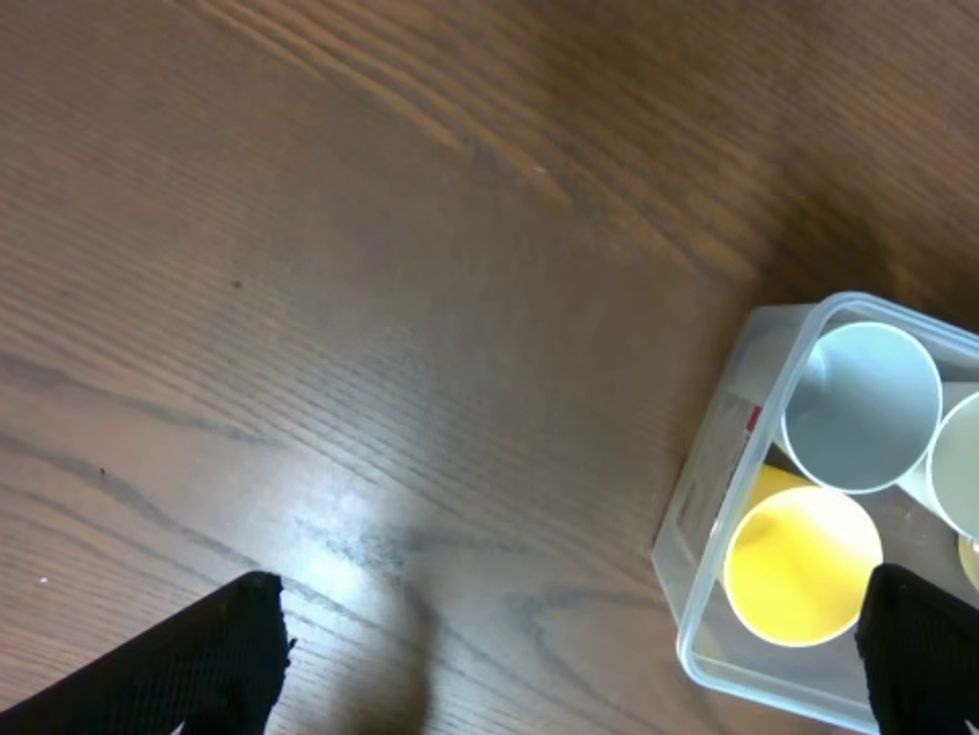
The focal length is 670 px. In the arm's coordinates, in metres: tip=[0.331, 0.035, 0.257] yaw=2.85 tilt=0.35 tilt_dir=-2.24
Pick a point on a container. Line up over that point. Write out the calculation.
Container: pixel (733, 654)
Where the gripper would land: (492, 366)
Error right in the image ~ 0.115 m
Error up in the image ~ -0.135 m
Image right, in the arm's axes = (cos(yaw), sin(yaw)) = (cos(2.85), sin(2.85)) = (-0.958, 0.287)
Image up, in the arm's axes = (-sin(yaw), cos(yaw)) = (-0.287, -0.958)
Move = error right * image right + error up * image up = 0.115 * (-0.958, 0.287) + (-0.135) * (-0.287, -0.958) = (-0.071, 0.162) m
Goal = tip + move = (0.331, 0.035) + (-0.071, 0.162) = (0.260, 0.197) m
Length of the move = sqrt((-0.071)**2 + 0.162**2) = 0.177 m
Lined up to begin with (within 0.02 m)? 0.177 >= 0.02, so no
